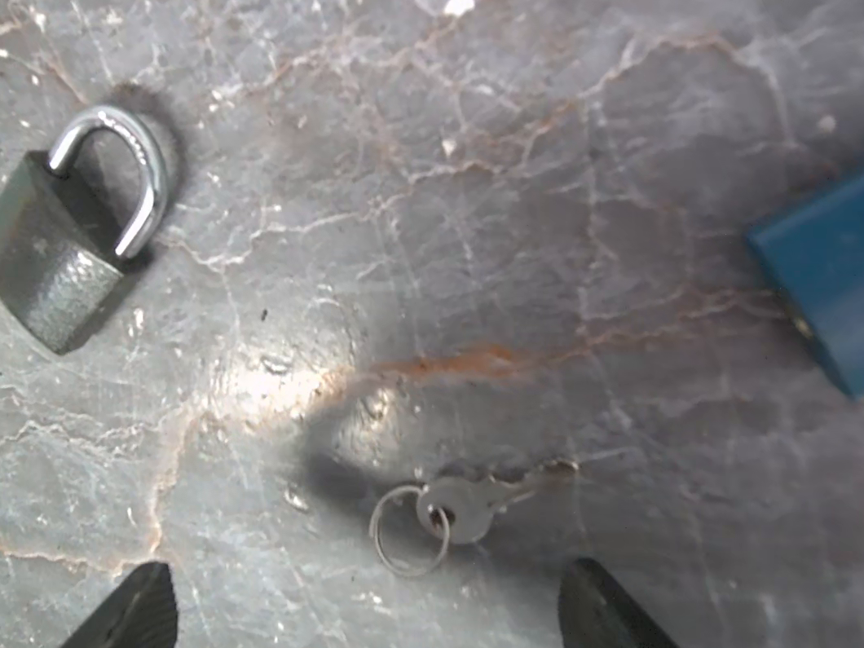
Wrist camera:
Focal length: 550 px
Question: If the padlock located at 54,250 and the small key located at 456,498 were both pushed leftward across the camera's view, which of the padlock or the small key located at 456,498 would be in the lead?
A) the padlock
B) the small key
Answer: A

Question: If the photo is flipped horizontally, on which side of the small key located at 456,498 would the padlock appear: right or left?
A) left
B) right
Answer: B

